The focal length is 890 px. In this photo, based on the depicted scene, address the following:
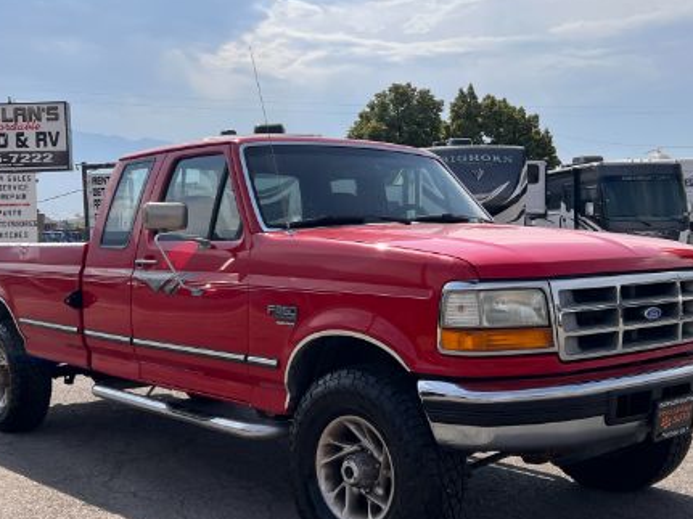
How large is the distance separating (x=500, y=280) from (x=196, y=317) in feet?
6.59

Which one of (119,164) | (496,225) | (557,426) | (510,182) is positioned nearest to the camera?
(557,426)

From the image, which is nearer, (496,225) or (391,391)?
(391,391)

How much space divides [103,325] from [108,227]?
67cm

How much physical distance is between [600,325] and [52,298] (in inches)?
162

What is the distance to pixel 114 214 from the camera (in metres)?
6.01

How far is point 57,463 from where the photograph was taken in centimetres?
617

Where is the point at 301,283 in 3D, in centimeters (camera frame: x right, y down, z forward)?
(-22, 12, 437)

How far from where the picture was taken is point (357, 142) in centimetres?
562

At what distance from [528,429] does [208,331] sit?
6.65 feet

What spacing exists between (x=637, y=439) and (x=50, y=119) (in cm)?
1806

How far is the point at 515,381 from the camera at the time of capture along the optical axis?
3734mm

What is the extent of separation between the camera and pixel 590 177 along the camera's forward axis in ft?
73.0

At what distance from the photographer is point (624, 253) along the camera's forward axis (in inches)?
163

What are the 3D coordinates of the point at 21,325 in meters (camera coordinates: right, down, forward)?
(-2.52, 0.51, 6.88)

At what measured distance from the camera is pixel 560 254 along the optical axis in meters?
3.91

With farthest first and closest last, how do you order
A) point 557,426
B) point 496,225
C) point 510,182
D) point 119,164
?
1. point 510,182
2. point 119,164
3. point 496,225
4. point 557,426

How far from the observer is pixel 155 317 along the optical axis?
17.6 feet

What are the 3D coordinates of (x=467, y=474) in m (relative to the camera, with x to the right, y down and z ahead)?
(0.54, 0.96, 3.99)

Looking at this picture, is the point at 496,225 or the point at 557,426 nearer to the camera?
the point at 557,426

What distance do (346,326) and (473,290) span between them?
0.69 m

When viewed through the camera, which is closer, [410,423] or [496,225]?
[410,423]

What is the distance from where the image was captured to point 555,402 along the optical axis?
3.66m
